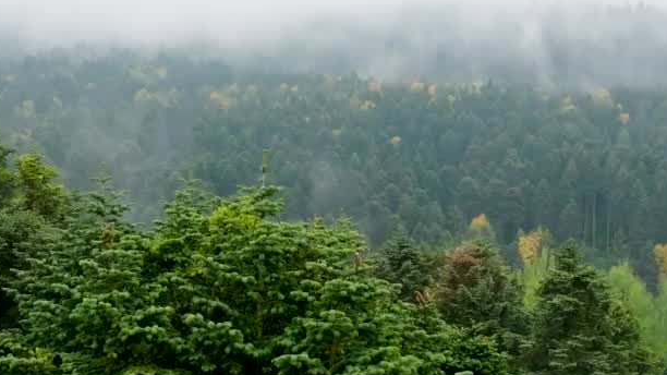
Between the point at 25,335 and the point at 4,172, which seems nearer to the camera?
the point at 25,335

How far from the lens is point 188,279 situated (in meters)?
9.25

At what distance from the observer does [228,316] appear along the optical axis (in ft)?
28.0

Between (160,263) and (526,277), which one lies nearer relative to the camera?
(160,263)

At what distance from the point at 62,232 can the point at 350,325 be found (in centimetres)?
816

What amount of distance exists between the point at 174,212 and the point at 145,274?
58.0 inches

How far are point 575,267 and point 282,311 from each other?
21.4 m

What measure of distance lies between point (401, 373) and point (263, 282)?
76.6 inches

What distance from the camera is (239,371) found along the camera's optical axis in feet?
26.2

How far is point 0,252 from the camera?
65.4 ft

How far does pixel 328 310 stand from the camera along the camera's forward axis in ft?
25.8

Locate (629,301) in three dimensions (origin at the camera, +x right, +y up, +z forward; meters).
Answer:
(20.82, -8.16, 52.93)

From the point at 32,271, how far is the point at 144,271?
8785 millimetres

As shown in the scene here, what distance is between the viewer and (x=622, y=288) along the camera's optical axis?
6090 centimetres

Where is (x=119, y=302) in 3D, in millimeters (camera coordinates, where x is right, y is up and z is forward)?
(-2462, -1325, 8316)

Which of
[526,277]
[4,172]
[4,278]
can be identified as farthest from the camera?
[526,277]

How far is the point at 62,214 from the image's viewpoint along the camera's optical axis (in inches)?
1082

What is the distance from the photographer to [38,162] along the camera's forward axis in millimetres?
31018

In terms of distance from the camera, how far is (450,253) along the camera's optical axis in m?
38.5

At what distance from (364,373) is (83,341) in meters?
3.51

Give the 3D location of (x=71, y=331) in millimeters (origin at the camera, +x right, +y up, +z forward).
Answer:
(-3306, -1823, 9067)

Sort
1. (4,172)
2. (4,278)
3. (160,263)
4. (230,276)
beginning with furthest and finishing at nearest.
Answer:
(4,172), (4,278), (160,263), (230,276)

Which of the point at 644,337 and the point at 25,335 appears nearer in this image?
the point at 25,335
